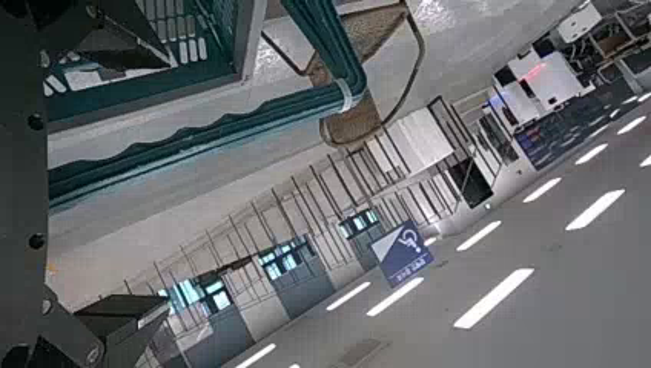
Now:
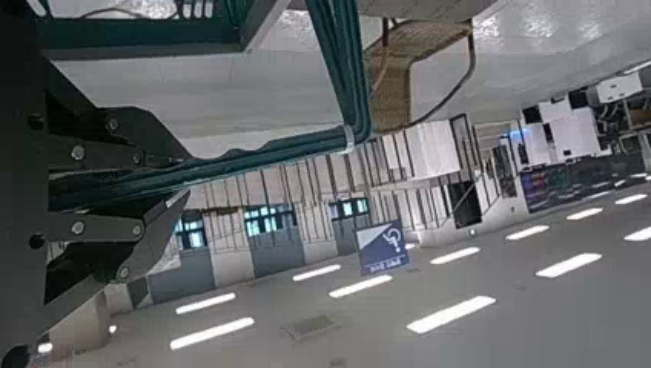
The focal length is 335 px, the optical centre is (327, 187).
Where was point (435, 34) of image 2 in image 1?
[373, 26]
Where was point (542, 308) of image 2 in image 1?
[585, 263]
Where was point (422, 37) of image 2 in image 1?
[364, 33]
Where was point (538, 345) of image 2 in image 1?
[595, 304]
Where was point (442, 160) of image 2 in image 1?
[433, 147]
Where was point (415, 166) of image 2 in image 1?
[408, 161]
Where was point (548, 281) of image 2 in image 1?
[581, 232]
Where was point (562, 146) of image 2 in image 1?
[545, 96]
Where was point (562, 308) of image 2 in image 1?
[605, 257]
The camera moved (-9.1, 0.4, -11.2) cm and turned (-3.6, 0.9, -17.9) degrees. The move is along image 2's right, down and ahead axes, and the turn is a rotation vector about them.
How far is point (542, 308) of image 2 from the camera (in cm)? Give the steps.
In image 1: (585, 263)
Lens distortion: small
With the camera's turn undone = (585, 263) rotated by (3.6, -0.9, 17.9) degrees = (541, 313)
Disparity in y = 313 − 308 = 5 px, too small to triangulate
Depth by eye ≈ 363.1 cm
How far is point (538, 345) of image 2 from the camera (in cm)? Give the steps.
In image 1: (595, 304)
Lens distortion: small
With the camera's turn undone = (595, 304) rotated by (3.6, -0.9, 17.9) degrees = (536, 352)
Disparity in y = 352 − 345 = 7 px, too small to triangulate
Depth by eye ≈ 299.0 cm
